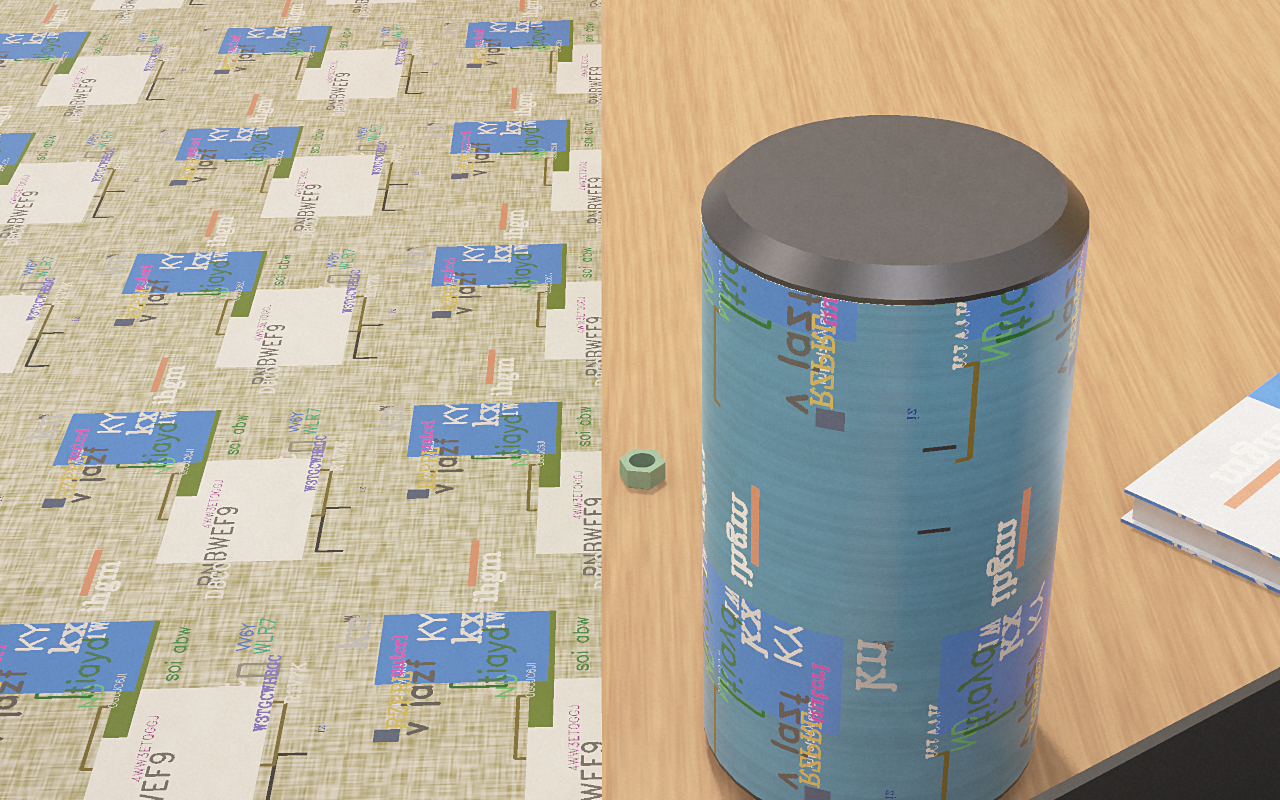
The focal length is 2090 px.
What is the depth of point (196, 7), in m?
3.021
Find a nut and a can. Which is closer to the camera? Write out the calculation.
Nut: at (642, 468), depth ≈ 49.4 cm
Can: at (883, 454), depth ≈ 34.6 cm
Compare the depths: 34.6 < 49.4
Closer: can
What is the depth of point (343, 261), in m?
2.349
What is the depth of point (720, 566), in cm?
38.2
